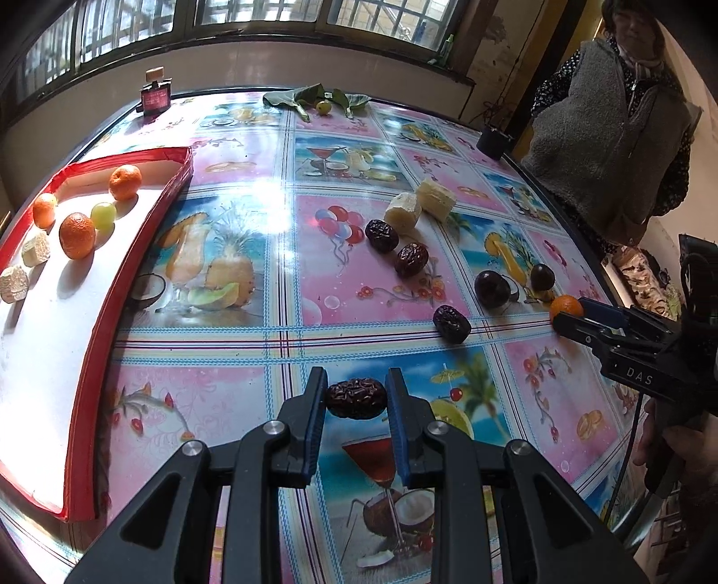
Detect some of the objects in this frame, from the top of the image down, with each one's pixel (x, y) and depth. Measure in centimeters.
1. green leaf: [295, 99]; 37.1 cm
2. green leaf: [348, 102]; 38.0 cm
3. green grape: [323, 107]; 35.5 cm
4. white banana chunk: [434, 198]; 23.7 cm
5. white banana chunk: [403, 213]; 20.8 cm
6. dark purple grape: [382, 236]; 19.9 cm
7. dark purple grape: [411, 260]; 18.9 cm
8. dark purple grape: [542, 278]; 22.7 cm
9. dark purple grape: [492, 291]; 19.2 cm
10. dark purple grape: [452, 325]; 16.7 cm

